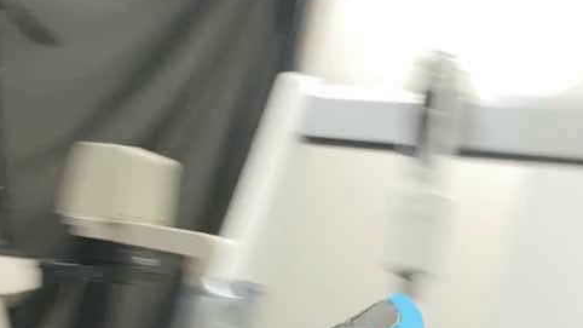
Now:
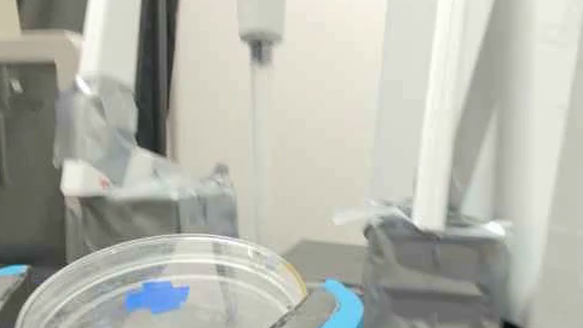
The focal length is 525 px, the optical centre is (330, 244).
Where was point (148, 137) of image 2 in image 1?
hidden
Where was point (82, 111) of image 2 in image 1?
[215, 315]
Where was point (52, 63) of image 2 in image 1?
[195, 259]
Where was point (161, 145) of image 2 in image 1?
hidden
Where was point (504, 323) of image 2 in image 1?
out of view
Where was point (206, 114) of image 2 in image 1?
[297, 270]
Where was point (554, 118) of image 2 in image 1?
out of view
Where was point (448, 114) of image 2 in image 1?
out of view
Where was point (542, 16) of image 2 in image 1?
out of view
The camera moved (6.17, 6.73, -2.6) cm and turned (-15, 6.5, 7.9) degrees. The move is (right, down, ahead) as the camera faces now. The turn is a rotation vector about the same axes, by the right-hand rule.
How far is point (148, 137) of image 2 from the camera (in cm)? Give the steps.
Same point in image 1: hidden, so can't triangulate
Estimated depth ≈ 127.2 cm
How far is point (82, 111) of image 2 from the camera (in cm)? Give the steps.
Same point in image 1: (215, 315)
Lens distortion: small
Corrected for the turn = (215, 315) rotated by (15, -6.5, -7.9) degrees = (153, 197)
Parallax in y = 197 − 111 = 86 px
Pixels from centre = 197 − 244 = -47 px
Depth = (focal length × move down − pixels from centre × move ahead) ÷ parallax = (525 × 6.73 − (-47) × (-2.6)) ÷ 86 = (3533.25 − 122.2) ÷ 86 = 3411.05 ÷ 86 = 39.7 cm
